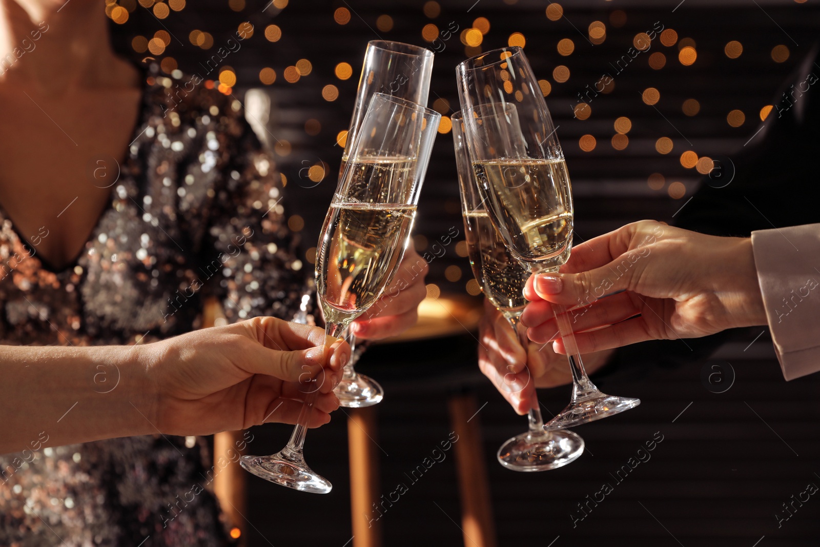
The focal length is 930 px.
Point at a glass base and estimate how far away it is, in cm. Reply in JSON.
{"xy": [590, 410], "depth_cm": 51.6}
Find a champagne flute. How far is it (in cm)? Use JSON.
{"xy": [362, 244], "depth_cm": 50.4}
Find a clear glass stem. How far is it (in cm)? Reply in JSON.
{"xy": [306, 411], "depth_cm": 52.1}
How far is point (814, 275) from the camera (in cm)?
54.6
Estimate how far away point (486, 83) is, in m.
0.518
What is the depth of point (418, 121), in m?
0.507
